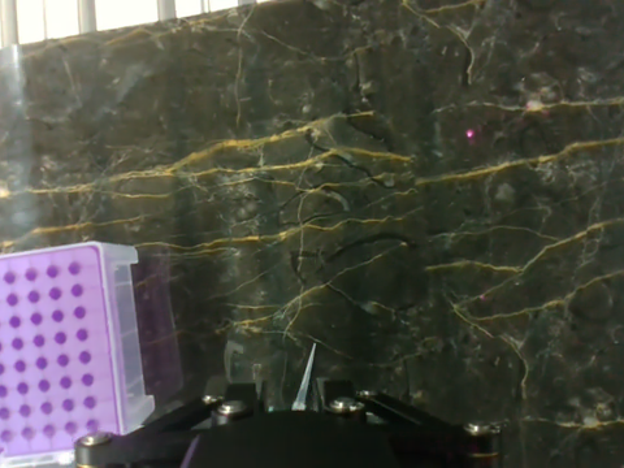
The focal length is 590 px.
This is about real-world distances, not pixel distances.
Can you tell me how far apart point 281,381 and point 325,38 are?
165 mm

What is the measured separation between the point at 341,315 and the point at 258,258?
0.048 m

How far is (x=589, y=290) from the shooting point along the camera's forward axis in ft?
0.899

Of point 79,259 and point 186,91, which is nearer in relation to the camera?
point 79,259

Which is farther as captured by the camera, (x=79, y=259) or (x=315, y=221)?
(x=315, y=221)

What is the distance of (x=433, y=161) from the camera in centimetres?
27.8

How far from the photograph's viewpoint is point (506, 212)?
276mm

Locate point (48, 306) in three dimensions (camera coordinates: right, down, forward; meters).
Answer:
(-0.106, 0.029, 0.236)

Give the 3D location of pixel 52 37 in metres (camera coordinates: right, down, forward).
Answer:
(-0.128, -0.097, 0.288)

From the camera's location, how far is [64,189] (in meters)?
0.284

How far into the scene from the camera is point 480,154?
27.8 centimetres

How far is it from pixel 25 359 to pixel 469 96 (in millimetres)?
226

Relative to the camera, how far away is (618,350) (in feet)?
0.895

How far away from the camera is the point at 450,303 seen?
0.276 m

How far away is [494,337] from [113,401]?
170 mm

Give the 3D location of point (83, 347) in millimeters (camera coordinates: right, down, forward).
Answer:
(-92, 46, 235)

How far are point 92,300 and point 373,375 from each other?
130 millimetres

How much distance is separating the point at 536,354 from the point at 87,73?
0.825 feet

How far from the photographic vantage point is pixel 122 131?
284 mm

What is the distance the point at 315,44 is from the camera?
282 mm
